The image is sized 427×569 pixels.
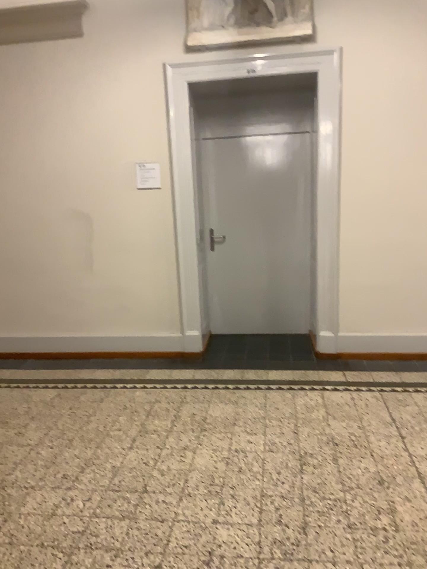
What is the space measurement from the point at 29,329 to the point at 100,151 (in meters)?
1.81

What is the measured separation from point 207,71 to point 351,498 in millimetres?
3183

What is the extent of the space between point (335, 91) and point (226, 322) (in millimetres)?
2416

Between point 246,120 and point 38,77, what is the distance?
1.87 m

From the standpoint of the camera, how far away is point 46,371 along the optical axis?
4.14 meters

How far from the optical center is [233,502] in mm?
2303

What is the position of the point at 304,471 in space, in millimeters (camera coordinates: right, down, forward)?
(491, 1029, 2523)

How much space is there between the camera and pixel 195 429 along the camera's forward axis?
3014 millimetres

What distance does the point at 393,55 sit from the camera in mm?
3619

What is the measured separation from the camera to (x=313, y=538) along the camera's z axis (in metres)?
2.06

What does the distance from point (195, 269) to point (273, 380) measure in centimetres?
118

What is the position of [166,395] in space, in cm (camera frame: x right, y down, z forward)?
(-34, 88, 353)

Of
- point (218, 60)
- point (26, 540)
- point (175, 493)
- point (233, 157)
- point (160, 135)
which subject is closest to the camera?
point (26, 540)

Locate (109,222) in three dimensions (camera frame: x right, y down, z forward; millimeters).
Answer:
(-916, -496, 4188)

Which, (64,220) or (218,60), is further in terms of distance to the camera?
(64,220)

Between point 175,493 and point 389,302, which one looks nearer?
point 175,493

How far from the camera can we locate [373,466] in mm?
2535

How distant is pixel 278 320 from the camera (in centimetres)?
484

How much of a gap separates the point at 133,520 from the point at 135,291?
7.64ft

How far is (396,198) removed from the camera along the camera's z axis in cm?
382

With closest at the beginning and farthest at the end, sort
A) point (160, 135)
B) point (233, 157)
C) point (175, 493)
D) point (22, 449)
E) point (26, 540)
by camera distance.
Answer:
point (26, 540)
point (175, 493)
point (22, 449)
point (160, 135)
point (233, 157)

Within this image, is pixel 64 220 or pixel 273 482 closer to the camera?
pixel 273 482

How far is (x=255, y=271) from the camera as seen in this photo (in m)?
4.76
